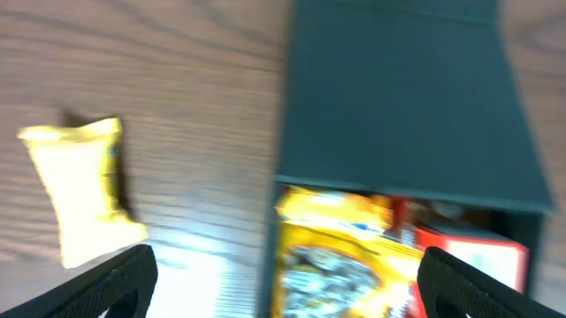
Pixel x=531, y=109 lies at roughly 28.0 cm from the camera.
Pixel x=279, y=198 lies at roughly 19.9 cm from the camera.
Pixel x=201, y=98 lies at roughly 26.5 cm from the camera.
